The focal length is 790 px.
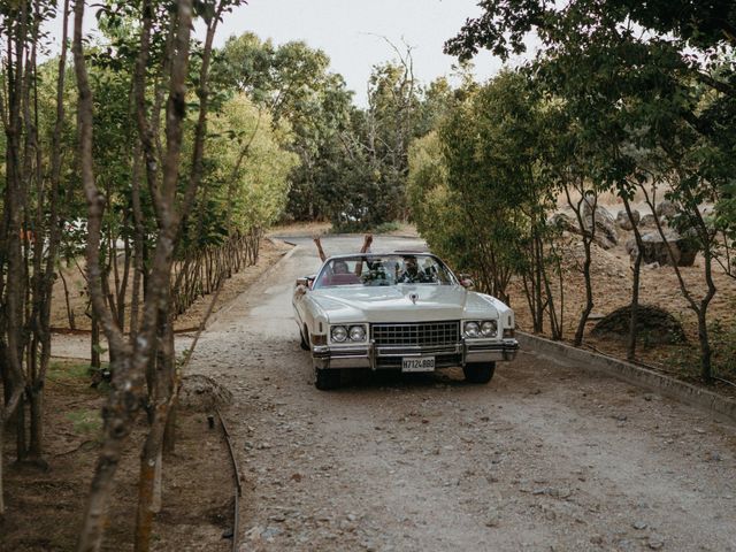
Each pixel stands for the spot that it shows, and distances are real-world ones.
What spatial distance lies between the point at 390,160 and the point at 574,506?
180 ft

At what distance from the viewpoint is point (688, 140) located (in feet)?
28.5

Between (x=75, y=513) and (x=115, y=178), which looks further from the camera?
(x=115, y=178)

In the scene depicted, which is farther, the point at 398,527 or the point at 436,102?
the point at 436,102

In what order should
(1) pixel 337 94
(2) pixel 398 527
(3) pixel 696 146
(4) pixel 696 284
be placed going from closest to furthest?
(2) pixel 398 527 < (3) pixel 696 146 < (4) pixel 696 284 < (1) pixel 337 94

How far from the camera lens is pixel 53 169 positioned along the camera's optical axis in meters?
5.54

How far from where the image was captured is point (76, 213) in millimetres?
8305

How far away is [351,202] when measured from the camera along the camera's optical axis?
54.6m

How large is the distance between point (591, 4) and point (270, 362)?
20.8ft

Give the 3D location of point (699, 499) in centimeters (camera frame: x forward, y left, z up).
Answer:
(550, -232, -157)

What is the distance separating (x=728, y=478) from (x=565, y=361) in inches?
207

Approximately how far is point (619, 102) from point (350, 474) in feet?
17.3

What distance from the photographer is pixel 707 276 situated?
8.90 meters

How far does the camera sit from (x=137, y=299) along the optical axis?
488 cm

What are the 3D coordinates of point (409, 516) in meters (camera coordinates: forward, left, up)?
(5.23, -0.28, -1.60)

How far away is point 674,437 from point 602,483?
1.67 metres

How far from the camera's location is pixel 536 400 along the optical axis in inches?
340

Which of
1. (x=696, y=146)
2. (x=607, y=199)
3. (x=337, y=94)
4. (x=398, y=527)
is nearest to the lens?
(x=398, y=527)

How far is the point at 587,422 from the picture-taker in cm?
768

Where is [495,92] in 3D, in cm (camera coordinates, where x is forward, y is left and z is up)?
(1170, -189, 273)

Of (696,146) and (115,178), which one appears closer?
(115,178)

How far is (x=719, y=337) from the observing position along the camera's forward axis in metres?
11.1

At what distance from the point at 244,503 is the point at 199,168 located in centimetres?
279
